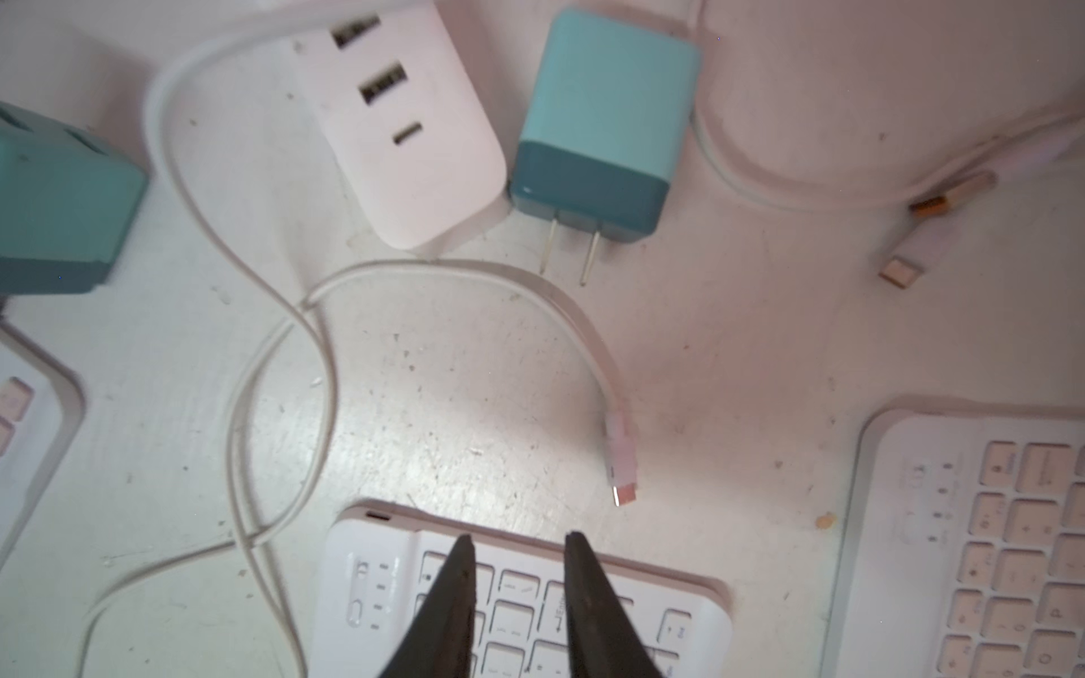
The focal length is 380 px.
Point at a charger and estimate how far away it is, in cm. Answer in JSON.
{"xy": [612, 100], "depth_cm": 9.8}
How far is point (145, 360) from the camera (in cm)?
13.9
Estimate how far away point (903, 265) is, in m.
0.118
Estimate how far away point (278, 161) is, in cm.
12.6
